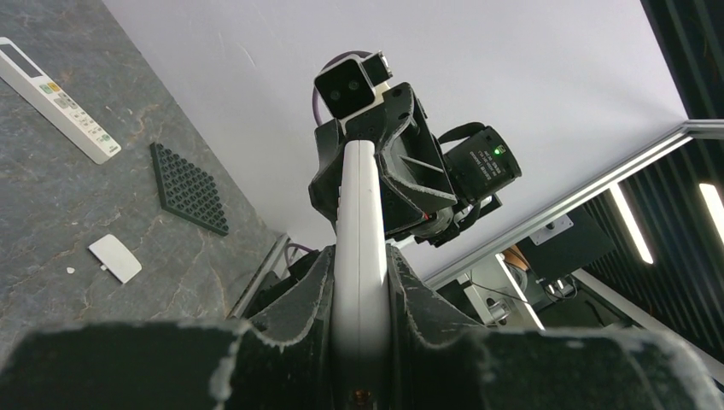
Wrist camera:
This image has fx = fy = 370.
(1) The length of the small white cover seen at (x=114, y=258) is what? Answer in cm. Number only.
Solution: 4.8
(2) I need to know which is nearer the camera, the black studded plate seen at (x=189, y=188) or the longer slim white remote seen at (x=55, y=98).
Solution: longer slim white remote
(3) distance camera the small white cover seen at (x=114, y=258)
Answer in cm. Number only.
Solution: 37.0
